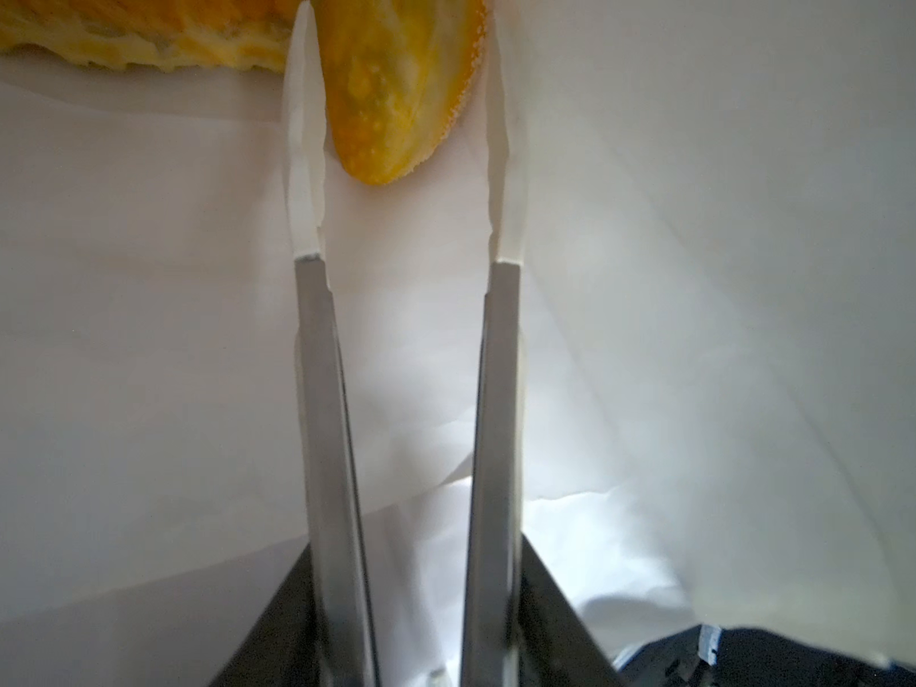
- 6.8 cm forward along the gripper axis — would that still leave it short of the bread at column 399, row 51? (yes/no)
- yes
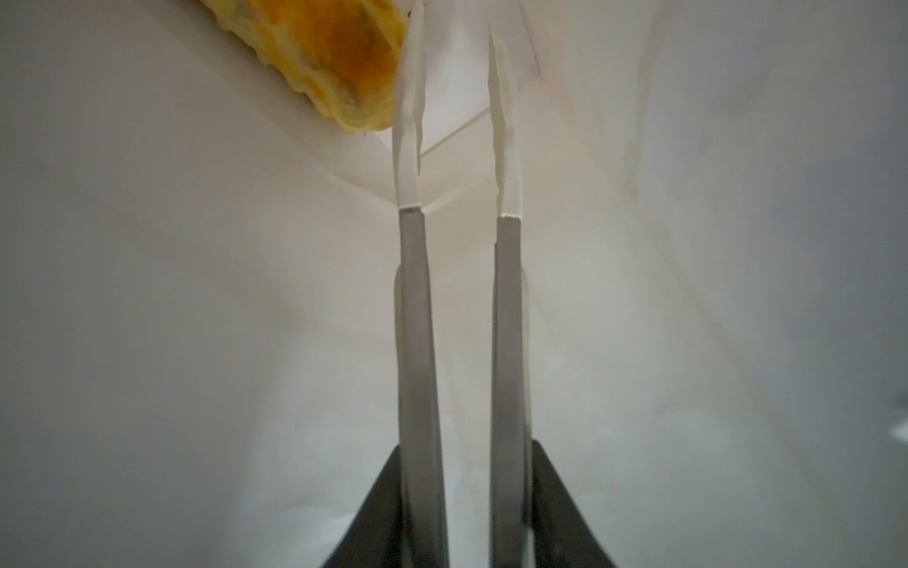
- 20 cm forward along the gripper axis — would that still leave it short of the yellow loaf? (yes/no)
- no
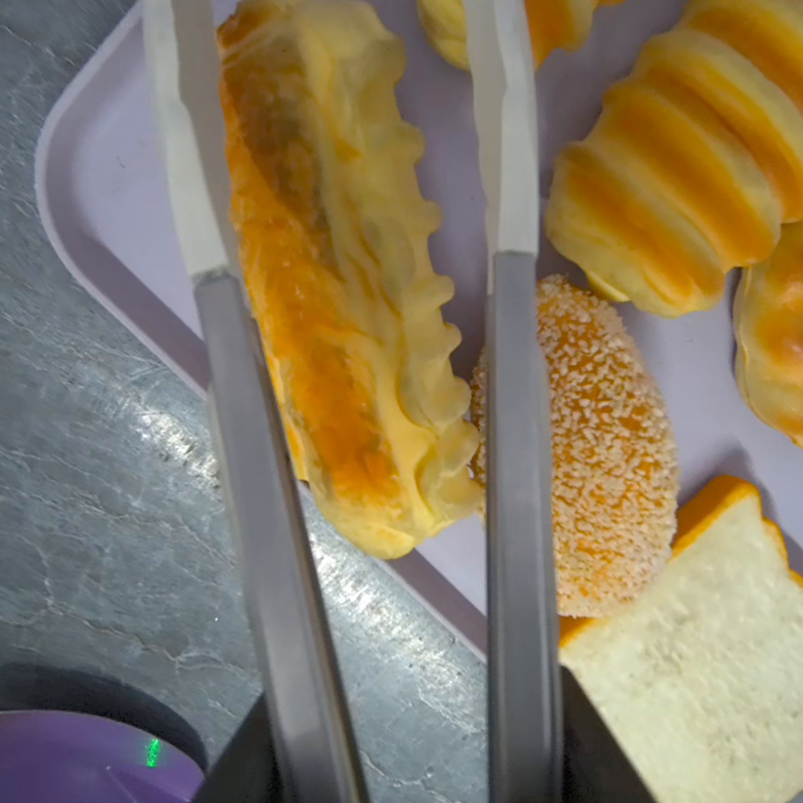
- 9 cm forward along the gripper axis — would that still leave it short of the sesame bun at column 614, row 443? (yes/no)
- no
